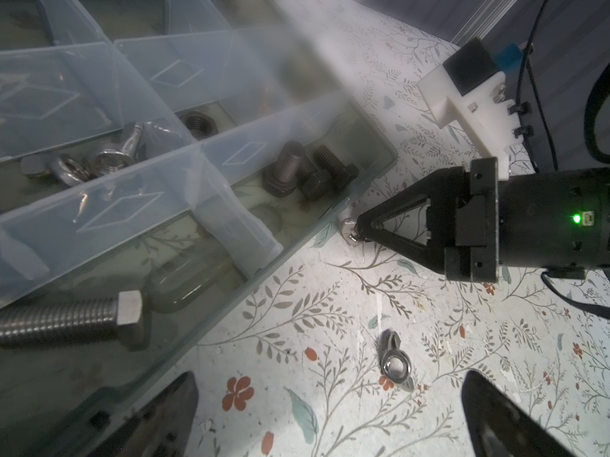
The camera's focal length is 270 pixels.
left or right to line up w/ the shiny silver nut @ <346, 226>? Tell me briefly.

Right, as far as I can tell.

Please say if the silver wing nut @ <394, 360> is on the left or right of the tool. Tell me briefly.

It's right for the silver wing nut @ <394, 360>.

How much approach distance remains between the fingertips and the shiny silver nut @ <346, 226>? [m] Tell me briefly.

The shiny silver nut @ <346, 226> is 0.137 m ahead.

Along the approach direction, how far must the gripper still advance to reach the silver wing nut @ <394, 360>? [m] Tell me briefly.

Still 0.074 m.

